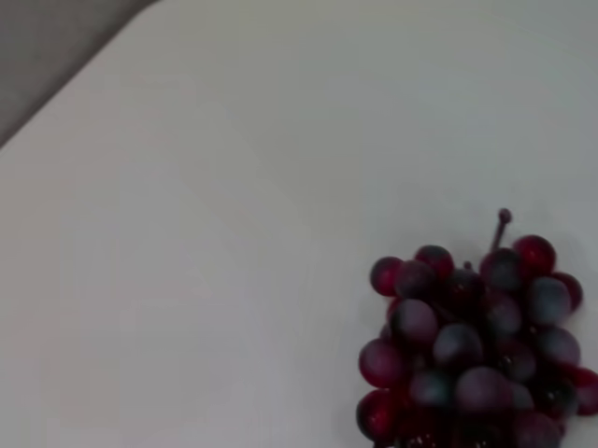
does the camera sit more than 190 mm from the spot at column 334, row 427 Yes.
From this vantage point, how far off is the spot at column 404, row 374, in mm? 231 mm.
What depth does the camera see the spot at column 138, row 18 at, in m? 0.470 m.
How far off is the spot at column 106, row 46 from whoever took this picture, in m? 0.477 m.
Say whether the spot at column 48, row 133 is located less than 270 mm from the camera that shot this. No.
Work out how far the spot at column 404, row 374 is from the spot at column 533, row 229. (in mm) 102 mm.
